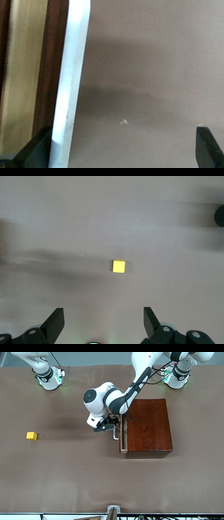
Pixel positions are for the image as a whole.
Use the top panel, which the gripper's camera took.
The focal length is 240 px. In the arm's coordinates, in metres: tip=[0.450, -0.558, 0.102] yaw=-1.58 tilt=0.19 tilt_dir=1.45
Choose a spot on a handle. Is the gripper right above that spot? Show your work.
Handle: at (70, 85)
Going straight down, the gripper lands at: (150, 97)
Offset right in the image ≈ -0.019 m
Offset up in the image ≈ 0.047 m
Image right, in the arm's axes = (cos(yaw), sin(yaw)) = (cos(-1.58), sin(-1.58)) = (-0.009, -1.000)
Image up, in the arm's axes = (-sin(yaw), cos(yaw)) = (1.000, -0.009)
Move = offset right × image right + offset up × image up = -0.019 × (-0.009, -1.000) + 0.047 × (1.000, -0.009) = (0.047, 0.019) m
New position = tip + move = (0.450, -0.558) + (0.047, 0.019) = (0.497, -0.539) m
Length of the move = √(0.047² + 0.019²) = 0.051 m
Lined up (within 0.02 m)? 0.051 ≥ 0.02, so no
